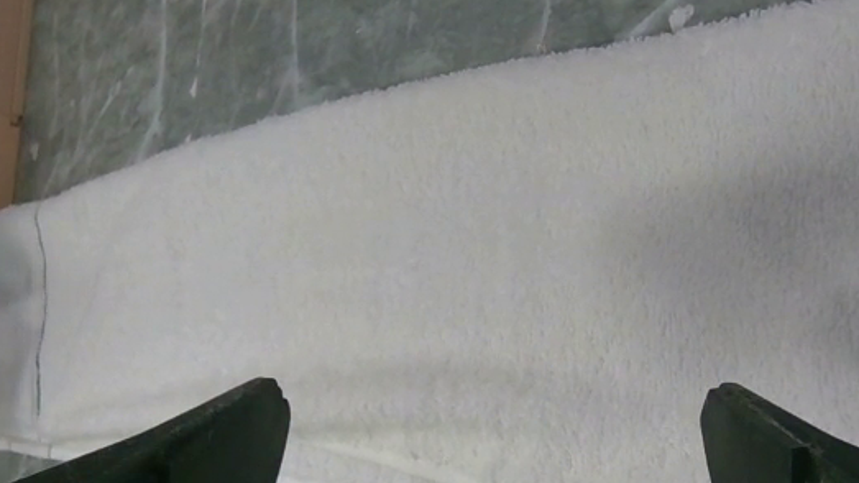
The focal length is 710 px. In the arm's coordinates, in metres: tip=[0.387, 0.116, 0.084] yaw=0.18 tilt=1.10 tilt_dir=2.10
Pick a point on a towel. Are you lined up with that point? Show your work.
Towel: at (838, 201)
Where the gripper would land, going straight down: (644, 397)
Offset right in the image ≈ 0.057 m
Offset up in the image ≈ 0.051 m
Image right, in the arm's axes = (cos(yaw), sin(yaw)) = (cos(0.18), sin(0.18)) = (0.984, 0.179)
Image up, in the arm's axes = (-sin(yaw), cos(yaw)) = (-0.179, 0.984)
Move = offset right * image right + offset up * image up = 0.057 * (0.984, 0.179) + 0.051 * (-0.179, 0.984) = (0.047, 0.060) m
New position = tip + move = (0.387, 0.116) + (0.047, 0.060) = (0.434, 0.176) m
Length of the move = sqrt(0.047^2 + 0.060^2) = 0.076 m
Lined up (within 0.02 m)? 0.076 >= 0.02, so no
